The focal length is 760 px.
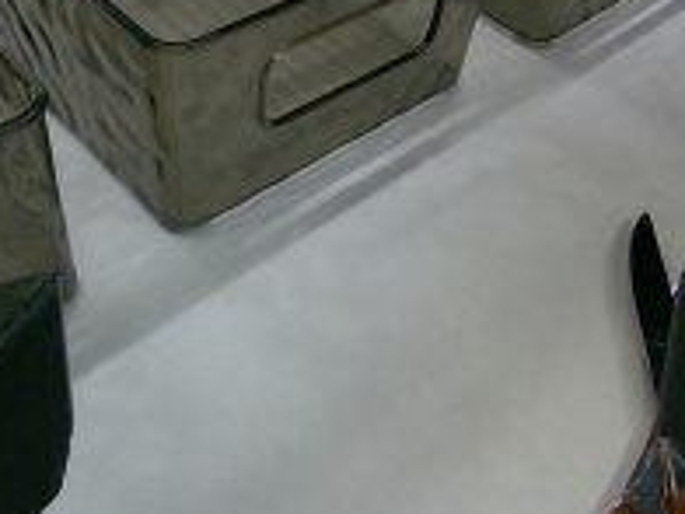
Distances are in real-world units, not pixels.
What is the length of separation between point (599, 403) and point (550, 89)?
6.14 inches

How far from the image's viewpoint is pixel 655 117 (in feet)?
1.084

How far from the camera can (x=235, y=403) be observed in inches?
8.67

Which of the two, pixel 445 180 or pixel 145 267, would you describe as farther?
pixel 445 180

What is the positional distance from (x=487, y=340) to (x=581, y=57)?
173 millimetres

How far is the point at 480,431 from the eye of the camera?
22.4cm

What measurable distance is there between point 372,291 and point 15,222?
113 mm

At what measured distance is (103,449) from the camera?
0.677 feet

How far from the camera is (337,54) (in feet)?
1.074

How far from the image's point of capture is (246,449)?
0.211 meters

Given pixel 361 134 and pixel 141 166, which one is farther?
pixel 361 134

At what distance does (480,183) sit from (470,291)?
0.054 m

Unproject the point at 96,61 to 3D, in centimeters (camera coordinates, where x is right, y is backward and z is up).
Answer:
(-7.8, -23.5, 6.2)

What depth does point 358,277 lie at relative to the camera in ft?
0.840

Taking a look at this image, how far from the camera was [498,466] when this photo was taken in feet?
0.713

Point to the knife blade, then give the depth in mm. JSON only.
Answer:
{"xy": [648, 298], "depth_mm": 256}

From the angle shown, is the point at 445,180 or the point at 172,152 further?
the point at 445,180

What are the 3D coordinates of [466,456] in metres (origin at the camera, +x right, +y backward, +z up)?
(0.035, -0.218, -0.057)
